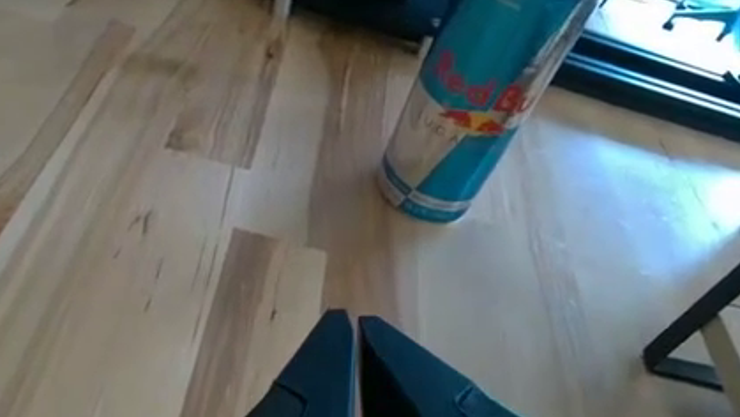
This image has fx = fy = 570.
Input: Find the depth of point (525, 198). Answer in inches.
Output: 13.5in.
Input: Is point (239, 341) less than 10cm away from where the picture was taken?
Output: Nope.
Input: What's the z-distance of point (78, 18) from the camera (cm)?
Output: 32.3cm.
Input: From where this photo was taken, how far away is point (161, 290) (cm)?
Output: 22.0cm.
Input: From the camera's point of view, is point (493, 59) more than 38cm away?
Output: Nope.
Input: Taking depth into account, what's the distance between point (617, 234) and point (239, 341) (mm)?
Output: 237mm.
